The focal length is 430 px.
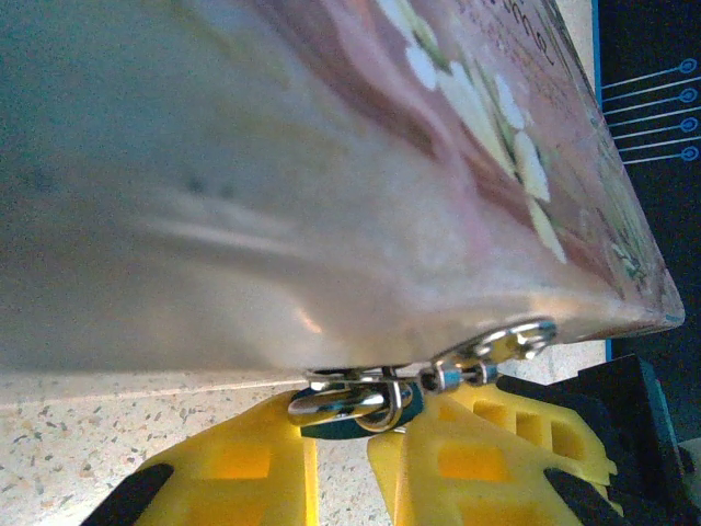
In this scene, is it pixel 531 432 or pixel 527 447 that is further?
pixel 531 432

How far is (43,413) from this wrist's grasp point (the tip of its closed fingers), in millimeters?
98

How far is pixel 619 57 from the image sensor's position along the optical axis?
0.598m

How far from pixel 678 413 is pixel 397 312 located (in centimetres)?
71.7

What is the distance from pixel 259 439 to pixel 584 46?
62.8cm

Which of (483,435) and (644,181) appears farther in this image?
(644,181)

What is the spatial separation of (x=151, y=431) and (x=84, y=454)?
0.81 inches

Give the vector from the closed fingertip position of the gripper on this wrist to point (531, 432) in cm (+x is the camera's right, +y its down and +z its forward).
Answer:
(5.3, 1.7, 3.4)

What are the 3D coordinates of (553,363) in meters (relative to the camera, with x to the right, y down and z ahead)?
(0.209, 0.104, 0.436)

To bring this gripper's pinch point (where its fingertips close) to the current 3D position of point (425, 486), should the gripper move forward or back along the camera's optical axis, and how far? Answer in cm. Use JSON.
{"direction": "back", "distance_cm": 3.4}

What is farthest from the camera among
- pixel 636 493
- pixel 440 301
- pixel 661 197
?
pixel 661 197

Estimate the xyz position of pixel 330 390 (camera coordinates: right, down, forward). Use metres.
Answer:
(-0.004, 0.024, 0.081)

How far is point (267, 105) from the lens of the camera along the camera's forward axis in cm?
5.2

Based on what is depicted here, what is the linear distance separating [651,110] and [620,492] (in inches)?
24.80

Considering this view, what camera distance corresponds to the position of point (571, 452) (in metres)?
0.125

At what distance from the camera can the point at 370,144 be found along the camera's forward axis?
0.203 ft

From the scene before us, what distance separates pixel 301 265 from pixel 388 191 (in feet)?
0.060

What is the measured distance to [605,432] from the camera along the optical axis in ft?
0.428

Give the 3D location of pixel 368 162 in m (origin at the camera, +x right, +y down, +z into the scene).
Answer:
(0.003, -0.014, 0.061)

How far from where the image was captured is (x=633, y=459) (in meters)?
0.131

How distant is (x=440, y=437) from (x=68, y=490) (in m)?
0.123

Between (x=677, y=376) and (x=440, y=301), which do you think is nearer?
(x=440, y=301)

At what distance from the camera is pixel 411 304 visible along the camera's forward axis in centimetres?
6.6

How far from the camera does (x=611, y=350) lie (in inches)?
24.68

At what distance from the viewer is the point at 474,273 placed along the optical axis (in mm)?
71

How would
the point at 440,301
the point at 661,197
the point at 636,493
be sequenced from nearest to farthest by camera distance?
1. the point at 440,301
2. the point at 636,493
3. the point at 661,197

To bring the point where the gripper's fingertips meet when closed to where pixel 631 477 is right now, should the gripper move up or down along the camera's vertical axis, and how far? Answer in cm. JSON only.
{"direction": "down", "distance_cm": 3.0}
